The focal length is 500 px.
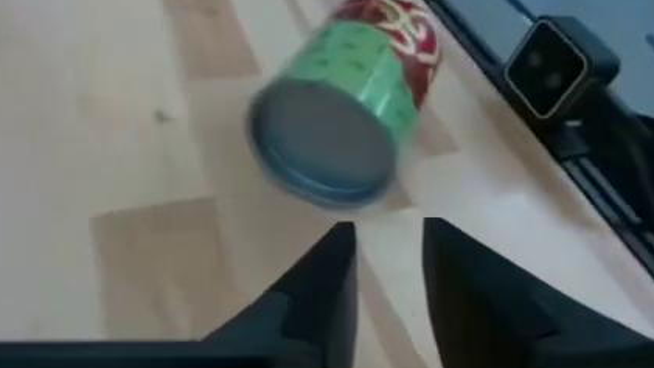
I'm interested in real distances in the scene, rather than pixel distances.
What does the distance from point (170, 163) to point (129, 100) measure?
0.044 meters

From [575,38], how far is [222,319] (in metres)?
0.225

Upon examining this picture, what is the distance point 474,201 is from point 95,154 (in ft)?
0.575

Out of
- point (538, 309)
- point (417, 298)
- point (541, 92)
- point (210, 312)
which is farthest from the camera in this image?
point (541, 92)

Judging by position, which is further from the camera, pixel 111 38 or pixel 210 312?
pixel 111 38

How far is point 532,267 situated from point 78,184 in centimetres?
19.9

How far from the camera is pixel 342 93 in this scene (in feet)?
0.606

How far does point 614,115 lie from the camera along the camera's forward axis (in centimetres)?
25.8

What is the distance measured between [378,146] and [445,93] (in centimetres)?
11.3

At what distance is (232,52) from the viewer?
0.914 feet

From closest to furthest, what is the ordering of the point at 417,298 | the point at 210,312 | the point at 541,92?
the point at 210,312 < the point at 417,298 < the point at 541,92

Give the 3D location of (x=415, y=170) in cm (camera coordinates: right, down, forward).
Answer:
(4.4, -0.7, 25.1)

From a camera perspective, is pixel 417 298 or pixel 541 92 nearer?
pixel 417 298

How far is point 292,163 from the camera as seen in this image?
221 millimetres

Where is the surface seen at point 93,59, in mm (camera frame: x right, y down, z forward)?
(-117, -63, 252)

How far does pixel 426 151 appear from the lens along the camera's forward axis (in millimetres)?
261

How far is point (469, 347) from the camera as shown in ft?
0.255

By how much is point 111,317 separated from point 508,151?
21.0 cm

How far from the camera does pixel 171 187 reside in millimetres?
215

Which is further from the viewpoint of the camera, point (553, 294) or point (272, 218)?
point (272, 218)

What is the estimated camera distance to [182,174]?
0.723 ft

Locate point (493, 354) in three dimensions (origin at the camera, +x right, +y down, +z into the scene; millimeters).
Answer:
(23, 23, 69)

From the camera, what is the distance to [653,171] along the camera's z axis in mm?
253
